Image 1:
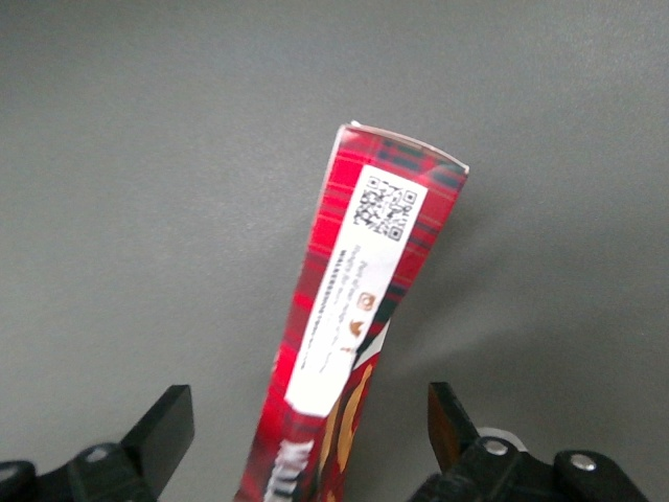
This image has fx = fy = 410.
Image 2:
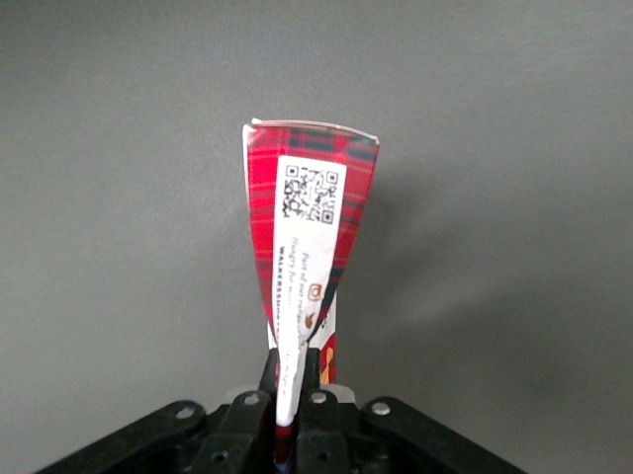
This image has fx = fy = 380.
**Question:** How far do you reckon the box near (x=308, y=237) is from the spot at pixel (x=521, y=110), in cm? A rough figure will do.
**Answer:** 18

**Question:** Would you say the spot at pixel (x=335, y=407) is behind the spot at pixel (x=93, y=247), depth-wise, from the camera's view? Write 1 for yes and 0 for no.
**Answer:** 0

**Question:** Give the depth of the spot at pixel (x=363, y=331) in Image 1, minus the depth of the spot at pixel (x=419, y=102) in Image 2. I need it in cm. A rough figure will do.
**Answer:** -11

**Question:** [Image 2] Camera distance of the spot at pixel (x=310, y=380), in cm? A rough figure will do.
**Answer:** 13

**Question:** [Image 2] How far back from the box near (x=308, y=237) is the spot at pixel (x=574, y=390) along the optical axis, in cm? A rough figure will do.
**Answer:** 12

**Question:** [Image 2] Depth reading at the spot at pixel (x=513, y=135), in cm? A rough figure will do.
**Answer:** 22

